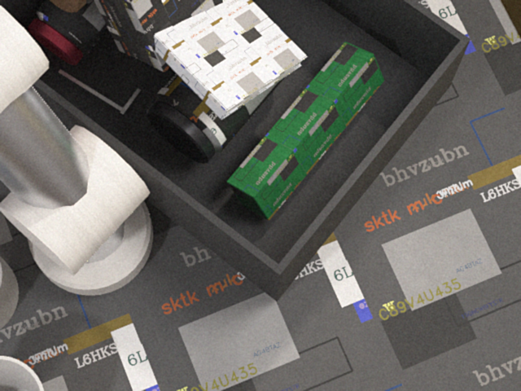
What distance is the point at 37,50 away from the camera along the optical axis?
88.8 cm

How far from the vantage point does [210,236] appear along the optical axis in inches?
43.68

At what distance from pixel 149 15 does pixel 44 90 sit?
0.420 feet

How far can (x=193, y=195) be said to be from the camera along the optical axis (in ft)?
3.869

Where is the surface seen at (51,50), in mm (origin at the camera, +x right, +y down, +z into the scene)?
(-221, -154, 1208)

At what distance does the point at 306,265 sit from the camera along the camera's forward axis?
45.74 inches

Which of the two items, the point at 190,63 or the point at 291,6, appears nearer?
the point at 190,63

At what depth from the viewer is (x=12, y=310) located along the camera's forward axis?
1138mm

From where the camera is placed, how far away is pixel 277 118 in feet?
3.954

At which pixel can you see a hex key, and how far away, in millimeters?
(100, 96), 1204 millimeters

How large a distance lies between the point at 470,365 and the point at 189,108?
378 millimetres

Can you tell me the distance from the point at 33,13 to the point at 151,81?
14.5 cm

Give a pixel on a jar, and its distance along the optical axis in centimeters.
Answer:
(68, 30), 116.3 centimeters

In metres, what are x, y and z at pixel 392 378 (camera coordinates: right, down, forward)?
(0.131, 0.181, 1.129)

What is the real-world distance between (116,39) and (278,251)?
0.878 feet

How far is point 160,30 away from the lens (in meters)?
1.069

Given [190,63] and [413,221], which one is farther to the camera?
[413,221]

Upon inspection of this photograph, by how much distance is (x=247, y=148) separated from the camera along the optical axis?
47.05 inches
